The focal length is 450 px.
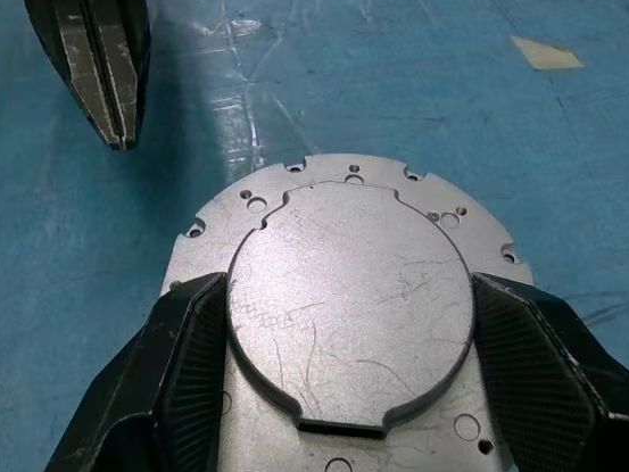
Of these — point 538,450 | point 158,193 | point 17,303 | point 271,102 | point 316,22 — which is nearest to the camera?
point 538,450

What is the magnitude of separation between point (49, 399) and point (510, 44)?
0.245 metres

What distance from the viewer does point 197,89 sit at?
0.203 m

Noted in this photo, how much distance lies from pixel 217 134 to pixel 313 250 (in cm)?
10.5

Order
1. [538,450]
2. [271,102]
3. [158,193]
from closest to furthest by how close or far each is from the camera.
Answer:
[538,450]
[158,193]
[271,102]

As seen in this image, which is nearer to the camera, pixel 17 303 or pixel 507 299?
pixel 507 299

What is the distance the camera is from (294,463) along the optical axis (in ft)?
0.266

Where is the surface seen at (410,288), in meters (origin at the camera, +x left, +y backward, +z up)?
(-0.020, -0.098, -0.011)

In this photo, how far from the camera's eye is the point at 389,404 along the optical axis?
0.082 meters

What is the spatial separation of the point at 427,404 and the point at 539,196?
11.8 centimetres

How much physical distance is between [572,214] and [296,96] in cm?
12.2

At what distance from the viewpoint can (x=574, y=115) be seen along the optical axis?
0.199 meters

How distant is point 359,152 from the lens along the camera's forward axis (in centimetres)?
18.4

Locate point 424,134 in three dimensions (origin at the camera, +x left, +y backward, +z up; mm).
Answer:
(-46, -190, 42)

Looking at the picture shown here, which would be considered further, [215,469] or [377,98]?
[377,98]

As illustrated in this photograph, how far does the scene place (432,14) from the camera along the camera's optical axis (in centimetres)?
23.8

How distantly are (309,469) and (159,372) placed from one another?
0.035 meters

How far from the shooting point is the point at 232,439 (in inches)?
3.29

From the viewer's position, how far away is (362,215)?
0.353ft

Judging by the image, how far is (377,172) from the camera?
0.124 metres

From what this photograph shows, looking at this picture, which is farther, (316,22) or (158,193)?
(316,22)

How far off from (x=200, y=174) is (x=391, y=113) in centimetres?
8.6

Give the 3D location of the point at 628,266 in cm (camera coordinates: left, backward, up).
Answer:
(-10.9, -15.9, -1.1)
